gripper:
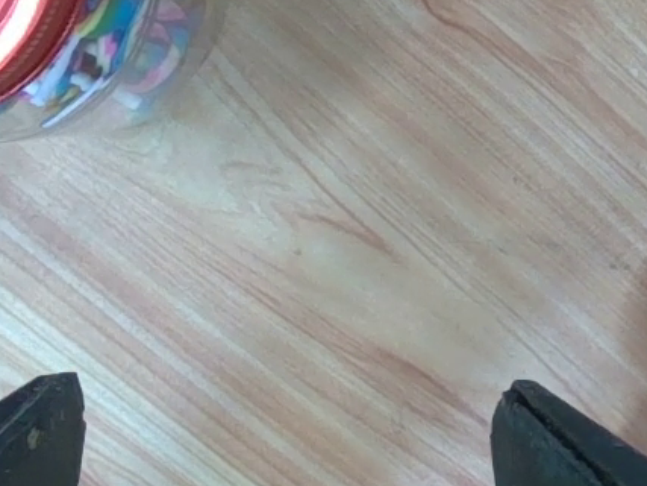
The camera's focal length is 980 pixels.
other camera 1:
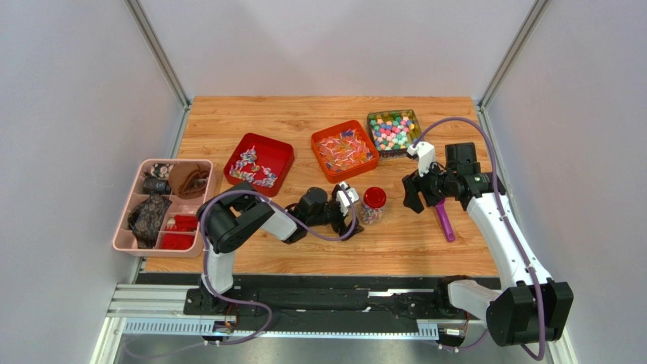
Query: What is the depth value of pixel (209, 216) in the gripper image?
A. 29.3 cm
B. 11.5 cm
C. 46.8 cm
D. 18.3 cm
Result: A. 29.3 cm
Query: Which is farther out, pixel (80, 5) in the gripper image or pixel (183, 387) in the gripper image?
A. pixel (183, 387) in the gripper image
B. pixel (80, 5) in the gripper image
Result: A. pixel (183, 387) in the gripper image
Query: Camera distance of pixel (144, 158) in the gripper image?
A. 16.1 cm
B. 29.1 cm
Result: B. 29.1 cm
